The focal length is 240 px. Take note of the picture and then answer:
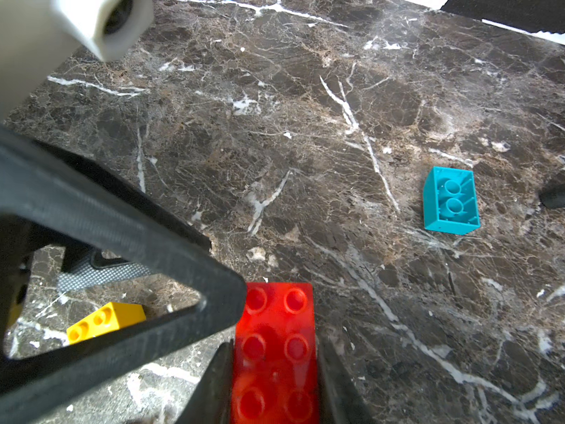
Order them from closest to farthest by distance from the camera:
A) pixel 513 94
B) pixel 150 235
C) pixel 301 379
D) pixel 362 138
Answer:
pixel 150 235 < pixel 301 379 < pixel 362 138 < pixel 513 94

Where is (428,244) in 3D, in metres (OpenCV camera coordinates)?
(0.125, 0.027, 0.211)

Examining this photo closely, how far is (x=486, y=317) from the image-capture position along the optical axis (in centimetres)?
19.1

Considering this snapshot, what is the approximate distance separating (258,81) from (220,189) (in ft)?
0.445

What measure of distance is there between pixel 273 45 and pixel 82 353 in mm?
336

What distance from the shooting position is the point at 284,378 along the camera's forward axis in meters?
0.081

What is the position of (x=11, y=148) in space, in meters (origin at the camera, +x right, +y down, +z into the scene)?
(-0.052, -0.011, 0.043)

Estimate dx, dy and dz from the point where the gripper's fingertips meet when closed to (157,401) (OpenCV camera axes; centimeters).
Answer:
(-8.8, 7.7, 7.3)

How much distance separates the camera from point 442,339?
7.26 inches

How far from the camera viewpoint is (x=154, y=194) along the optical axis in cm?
22.7

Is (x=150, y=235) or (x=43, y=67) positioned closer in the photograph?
(x=150, y=235)

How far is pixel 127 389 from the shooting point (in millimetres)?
169

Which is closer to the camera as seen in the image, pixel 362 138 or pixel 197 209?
pixel 197 209

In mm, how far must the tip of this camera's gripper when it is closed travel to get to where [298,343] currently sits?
14

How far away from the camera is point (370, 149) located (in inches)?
9.69

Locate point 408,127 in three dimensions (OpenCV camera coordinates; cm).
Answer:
(13.0, -8.2, 25.6)

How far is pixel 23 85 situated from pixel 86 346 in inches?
3.54

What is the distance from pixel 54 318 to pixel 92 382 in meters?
0.199

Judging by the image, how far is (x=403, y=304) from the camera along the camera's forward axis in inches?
7.61

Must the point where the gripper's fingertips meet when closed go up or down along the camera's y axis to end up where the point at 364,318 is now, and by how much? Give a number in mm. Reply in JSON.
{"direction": "down", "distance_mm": 25}

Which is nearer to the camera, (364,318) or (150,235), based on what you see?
(150,235)

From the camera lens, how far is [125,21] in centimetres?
9.6

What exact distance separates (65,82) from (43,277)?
223 mm

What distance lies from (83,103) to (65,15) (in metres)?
0.259

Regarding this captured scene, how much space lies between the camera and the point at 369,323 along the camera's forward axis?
188 mm

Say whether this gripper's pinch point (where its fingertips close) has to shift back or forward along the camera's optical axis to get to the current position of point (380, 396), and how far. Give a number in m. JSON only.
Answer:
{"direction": "forward", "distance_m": 0.077}

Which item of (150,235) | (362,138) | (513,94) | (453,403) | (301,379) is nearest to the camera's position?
(150,235)
